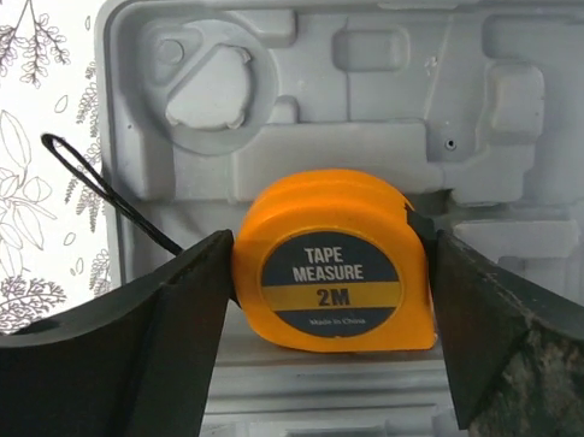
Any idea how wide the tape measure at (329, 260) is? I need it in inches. 2.1 inches
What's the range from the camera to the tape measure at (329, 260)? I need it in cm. 12.8 centimeters
